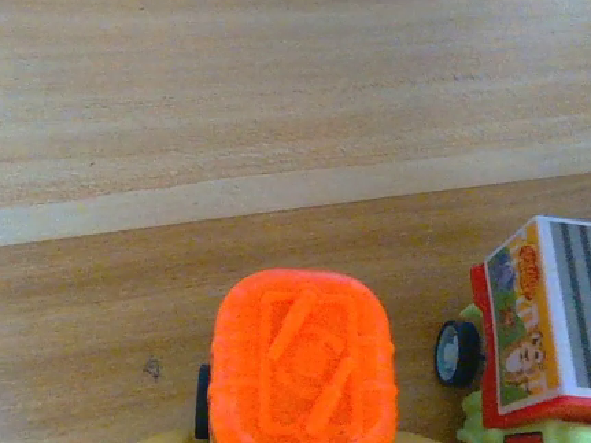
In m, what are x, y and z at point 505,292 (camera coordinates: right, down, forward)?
(0.035, 0.012, 0.091)

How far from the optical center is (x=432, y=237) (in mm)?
124

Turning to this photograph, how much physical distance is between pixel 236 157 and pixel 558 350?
8.0 centimetres

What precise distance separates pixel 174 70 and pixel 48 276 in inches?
2.41

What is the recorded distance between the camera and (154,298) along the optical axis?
0.108m

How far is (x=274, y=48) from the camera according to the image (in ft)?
0.479

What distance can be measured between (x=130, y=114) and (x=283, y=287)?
77 millimetres

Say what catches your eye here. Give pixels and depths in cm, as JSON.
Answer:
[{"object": "shelf", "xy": [248, 80], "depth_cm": 13.9}, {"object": "orange-topped car", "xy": [302, 377], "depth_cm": 6.6}]

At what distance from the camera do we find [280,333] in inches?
2.67

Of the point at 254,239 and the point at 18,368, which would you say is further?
the point at 254,239

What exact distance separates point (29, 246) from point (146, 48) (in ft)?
0.198

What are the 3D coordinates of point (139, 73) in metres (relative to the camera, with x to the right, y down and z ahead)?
(-0.039, -0.037, 0.135)

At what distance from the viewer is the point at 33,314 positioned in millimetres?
102

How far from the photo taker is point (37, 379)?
0.097 m

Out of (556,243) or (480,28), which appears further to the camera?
(480,28)

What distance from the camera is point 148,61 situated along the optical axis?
138 mm

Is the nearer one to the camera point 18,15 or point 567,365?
point 567,365

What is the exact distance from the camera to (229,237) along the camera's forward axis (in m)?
0.117
